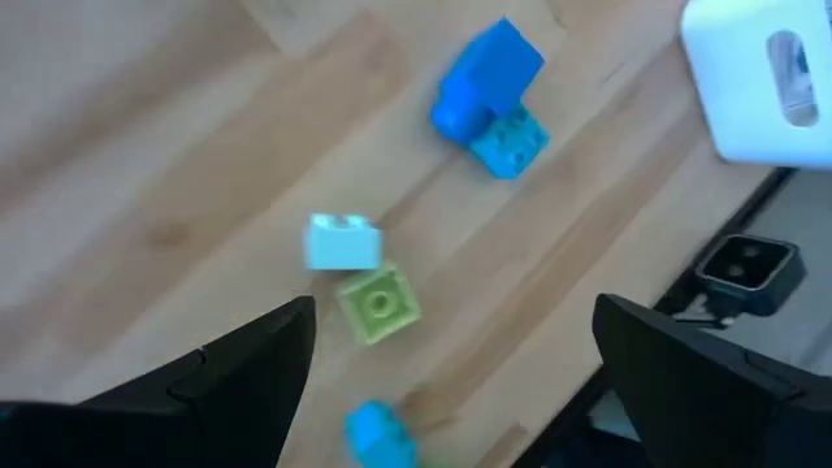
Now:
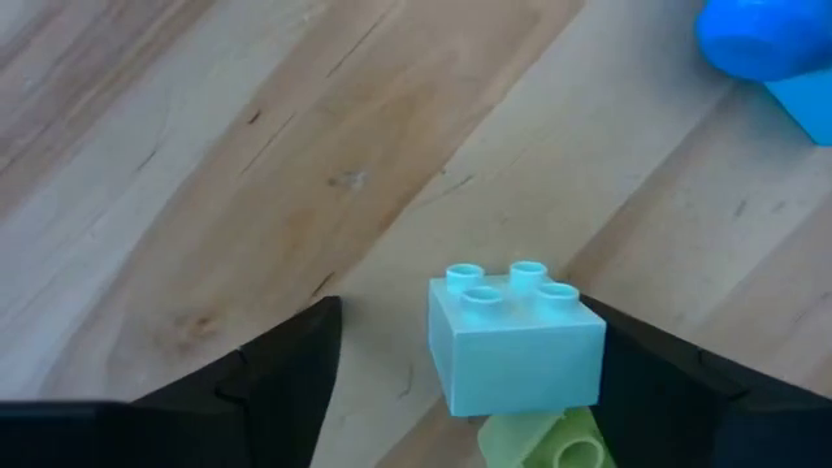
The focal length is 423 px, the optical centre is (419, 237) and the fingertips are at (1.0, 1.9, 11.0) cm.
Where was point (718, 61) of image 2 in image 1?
[443, 132]
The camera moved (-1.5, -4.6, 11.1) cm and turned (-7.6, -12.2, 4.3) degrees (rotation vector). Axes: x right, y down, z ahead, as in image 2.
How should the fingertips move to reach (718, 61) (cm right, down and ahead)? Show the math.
In image 1: (443, 132)
Lens distortion: small
Corrected for the turn = (443, 132) rotated by (7.6, 12.2, -4.3) degrees = (528, 60)
Parallax in x = 528 - 718 = -190 px
Pixels from centre = 528 - 419 = 109 px
Depth = (focal length · move right - pixels from centre · move ahead) / parallax = (423 · (-1.5) - 109 · 11.1) / (-190) = (-634.5 - 1209.9) / (-190) = -1844.4 / (-190) = 9.7 cm
Right of the camera = (x - centre x) · depth / focal length = (718 - 419) · 9.7 / 423 = 6.9 cm
Down from the camera = (y - centre y) · depth / focal length = (61 - 237) · 9.7 / 423 = -4.0 cm
From the fingertips = (right, down, depth) - fingertips = (6.9, -4.0, 9.7) - (1.0, 1.9, 11.0) = (5.9, -5.9, -1.3) cm
Between the fingers? no
